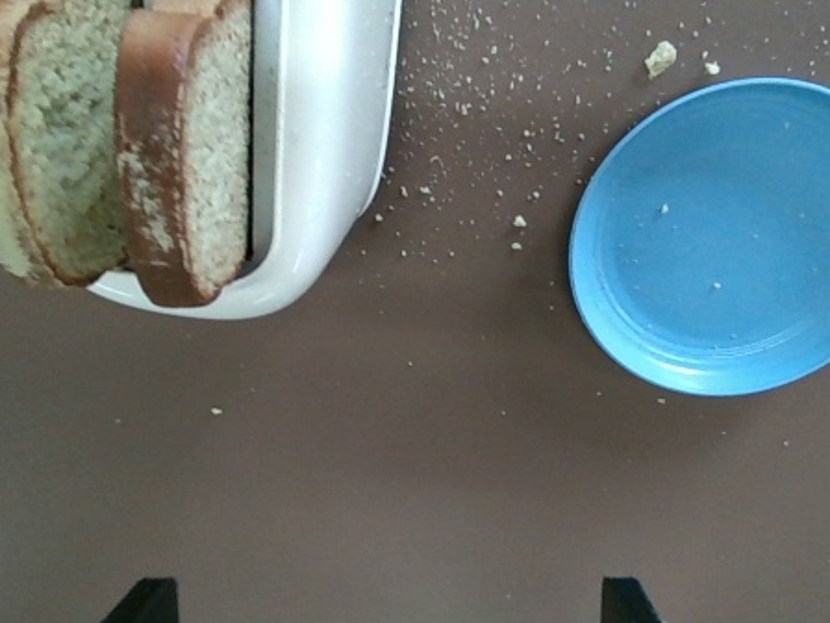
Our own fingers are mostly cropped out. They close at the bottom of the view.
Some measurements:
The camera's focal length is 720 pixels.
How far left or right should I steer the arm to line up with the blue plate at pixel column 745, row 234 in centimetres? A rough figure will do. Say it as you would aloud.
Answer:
right by twenty centimetres
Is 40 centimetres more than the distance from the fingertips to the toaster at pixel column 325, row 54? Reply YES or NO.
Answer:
YES
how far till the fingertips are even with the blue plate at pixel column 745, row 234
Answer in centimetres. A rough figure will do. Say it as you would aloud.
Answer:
twenty-eight centimetres
